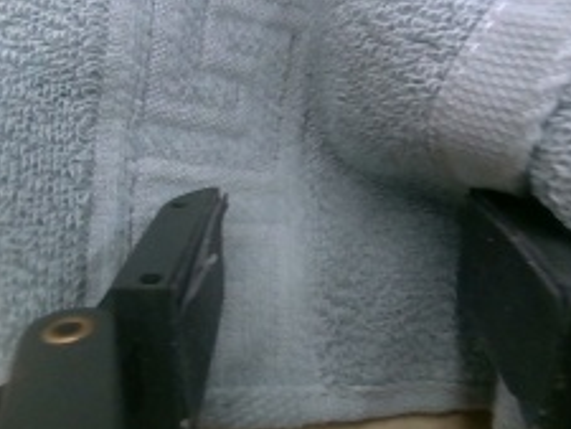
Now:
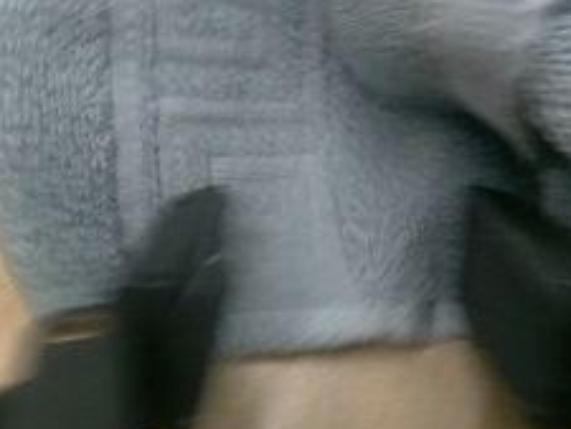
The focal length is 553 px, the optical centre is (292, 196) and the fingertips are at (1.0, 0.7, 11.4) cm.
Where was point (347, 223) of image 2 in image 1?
[315, 296]
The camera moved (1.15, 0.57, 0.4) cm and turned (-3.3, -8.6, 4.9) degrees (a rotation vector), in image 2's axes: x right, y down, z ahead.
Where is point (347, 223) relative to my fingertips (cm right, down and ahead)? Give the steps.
Same point in image 1: (315, 296)
Lens distortion: small
With the camera's turn undone = (315, 296) rotated by (3.3, 8.6, -4.9) degrees = (406, 259)
Parallax in x = 406 - 347 = 59 px
Pixels from centre = 406 - 292 = 114 px
Depth = (focal length · move right - pixels from centre · move ahead) / parallax = (553 · 1.15 - 114 · 0.4) / 59 = (635.95 - 45.6) / 59 = 590.35 / 59 = 10.0 cm
Right of the camera = (x - centre x) · depth / focal length = (347 - 292) · 10.0 / 553 = 1.0 cm
Down from the camera = (y - centre y) · depth / focal length = (223 - 196) · 10.0 / 553 = 0.5 cm
Offset = (right, down, depth) - fingertips = (1.0, 0.5, 10.0) - (1.0, 0.7, 11.4) = (0.0, -0.2, -1.4) cm
If I closed now, would that point be between the fingertips? yes
